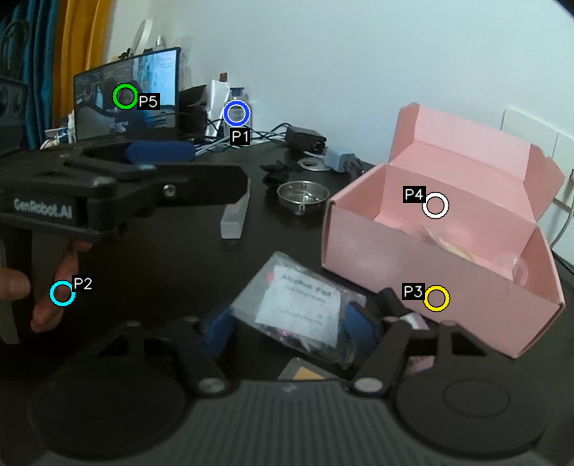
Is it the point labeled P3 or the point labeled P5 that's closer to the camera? From the camera's viewpoint, the closer of the point labeled P3 and the point labeled P5 is the point labeled P3.
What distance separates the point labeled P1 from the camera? Looking through the camera, the point labeled P1 is about 59.3 centimeters away.
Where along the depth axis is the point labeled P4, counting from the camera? Along the camera's viewing axis, the point labeled P4 is 23.5 centimeters out.
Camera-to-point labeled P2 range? The camera sees the point labeled P2 at a depth of 10.8 centimeters.
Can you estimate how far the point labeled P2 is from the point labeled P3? Straight-line distance, the point labeled P3 to the point labeled P2: 22.9 centimeters.
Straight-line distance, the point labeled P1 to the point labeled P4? The estimated distance from the point labeled P4 to the point labeled P1 is 53.4 centimeters.
